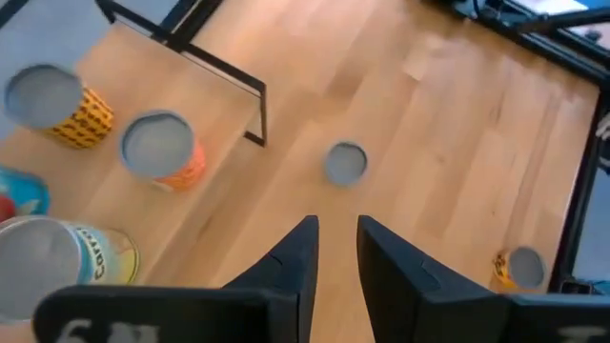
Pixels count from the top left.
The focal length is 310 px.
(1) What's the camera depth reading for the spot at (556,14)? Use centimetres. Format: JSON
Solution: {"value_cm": 55.5}
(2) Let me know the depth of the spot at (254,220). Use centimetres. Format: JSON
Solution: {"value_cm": 46.3}
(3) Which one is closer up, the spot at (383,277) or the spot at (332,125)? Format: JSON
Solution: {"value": "spot at (383,277)"}
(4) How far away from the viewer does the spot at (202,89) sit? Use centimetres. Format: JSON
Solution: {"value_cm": 34.5}
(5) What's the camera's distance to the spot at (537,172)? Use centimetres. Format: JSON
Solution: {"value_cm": 54.5}
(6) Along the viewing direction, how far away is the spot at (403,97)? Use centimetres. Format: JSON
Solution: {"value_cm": 54.9}
